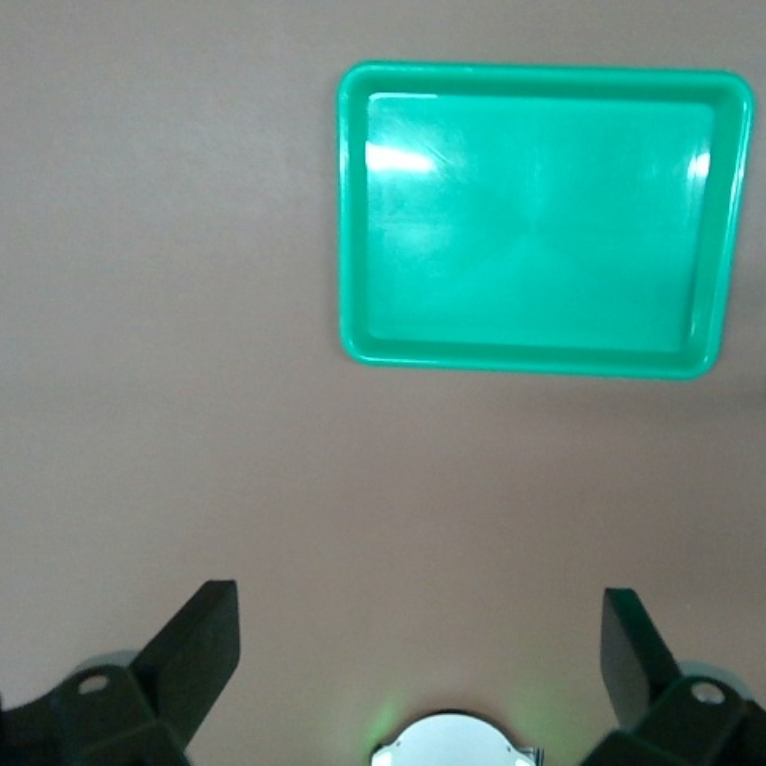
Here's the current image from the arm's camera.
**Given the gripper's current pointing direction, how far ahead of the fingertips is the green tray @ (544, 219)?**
Around 39.7 cm

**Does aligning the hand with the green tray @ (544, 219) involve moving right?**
Yes

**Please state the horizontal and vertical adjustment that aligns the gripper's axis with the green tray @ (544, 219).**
Right 8.4 cm, then up 17.8 cm

